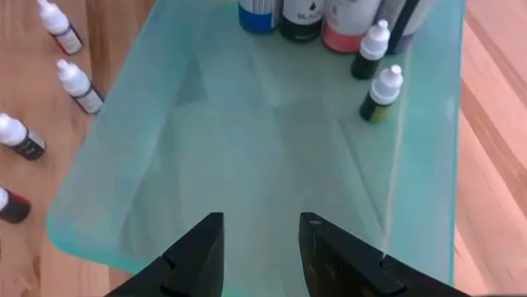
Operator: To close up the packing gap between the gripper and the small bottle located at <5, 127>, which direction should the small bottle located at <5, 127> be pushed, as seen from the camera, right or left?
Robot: right
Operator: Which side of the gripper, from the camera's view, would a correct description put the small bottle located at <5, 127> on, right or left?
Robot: left
